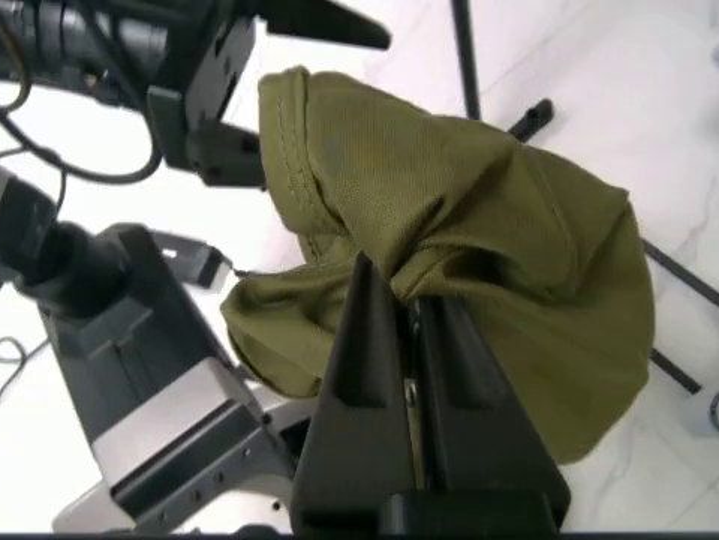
Is distance camera to the spot at pixel (39, 101) smaller than 70 cm? Return a boolean.
Answer: False
Report the depth value at the spot at pixel (659, 501).
Answer: 72.3 cm
Which has the larger distance to the camera, the spot at pixel (24, 231) or the spot at pixel (143, 285)?
Answer: The spot at pixel (143, 285)
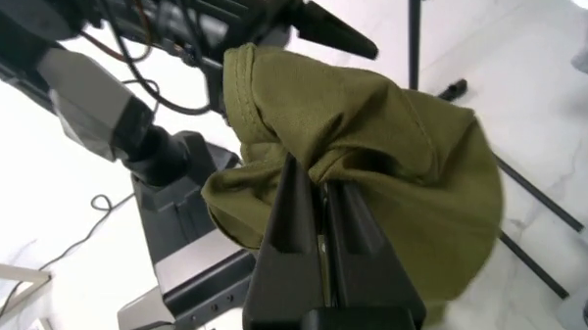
Is distance camera to the spot at pixel (480, 59) smaller than 200 cm? Return a boolean.
Answer: True
Report the depth value at the spot at pixel (138, 164).
Answer: 47.2 cm
Which has the larger distance to the camera, the spot at pixel (556, 210) or the spot at pixel (180, 77)?
Answer: The spot at pixel (180, 77)
